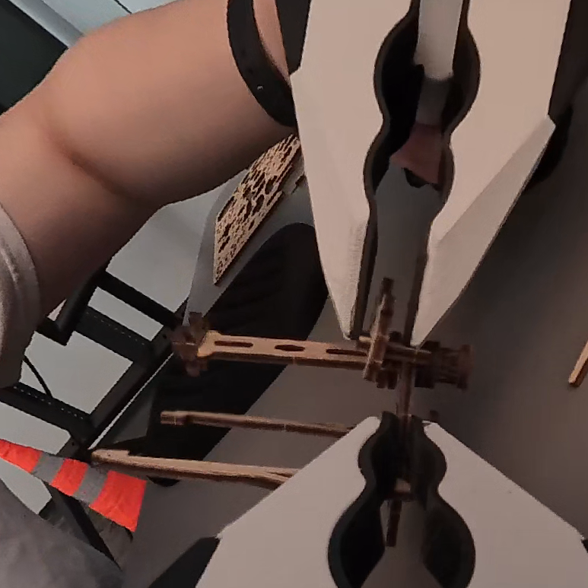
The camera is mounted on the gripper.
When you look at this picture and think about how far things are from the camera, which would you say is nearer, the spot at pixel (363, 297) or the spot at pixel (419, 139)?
the spot at pixel (363, 297)
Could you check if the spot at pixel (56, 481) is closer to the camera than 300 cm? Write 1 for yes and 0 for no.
1
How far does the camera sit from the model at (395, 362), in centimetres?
~15 cm
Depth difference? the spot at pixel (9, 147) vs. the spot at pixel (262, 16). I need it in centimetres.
~11 cm
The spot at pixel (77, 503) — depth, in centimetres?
~199 cm
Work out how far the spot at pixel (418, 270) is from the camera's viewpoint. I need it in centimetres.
~15 cm
